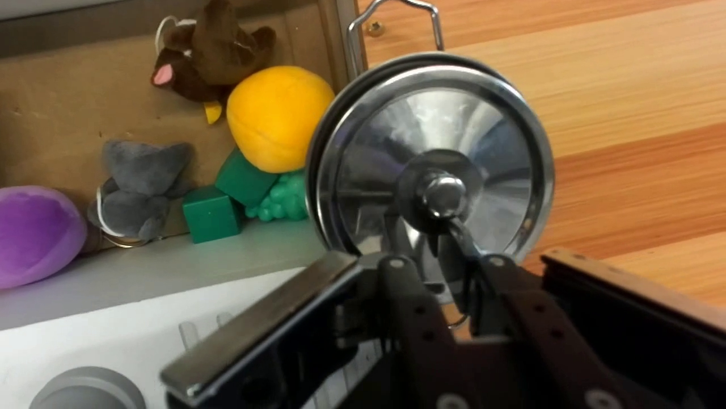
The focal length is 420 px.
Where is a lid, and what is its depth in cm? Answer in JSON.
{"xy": [397, 142], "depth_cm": 15.8}
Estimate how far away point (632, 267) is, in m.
0.239
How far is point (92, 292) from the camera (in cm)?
23.3
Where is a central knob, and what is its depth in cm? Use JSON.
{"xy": [445, 196], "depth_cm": 15.1}
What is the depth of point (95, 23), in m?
0.260
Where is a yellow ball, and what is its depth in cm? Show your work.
Position in the image: (281, 120)
Opposite edges: (252, 163), (295, 66)
Size in pixels = sqrt((295 - 252)^2 + (163 - 66)^2) = 106 px
Actual size ≈ 6.3 cm
Depth = focal length * actual size / size in pixels = 420 * 6.3 / 106 = 25.0 cm
